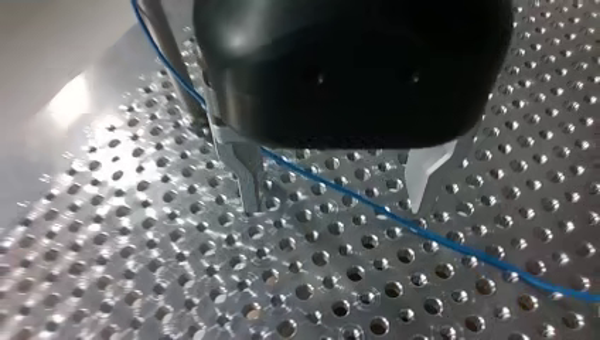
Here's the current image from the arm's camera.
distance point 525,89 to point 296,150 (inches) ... 6.1
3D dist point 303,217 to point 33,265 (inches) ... 6.1
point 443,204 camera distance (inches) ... 9.4
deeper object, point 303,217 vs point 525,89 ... point 525,89
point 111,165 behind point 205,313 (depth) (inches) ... 2.4
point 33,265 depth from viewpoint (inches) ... 9.5
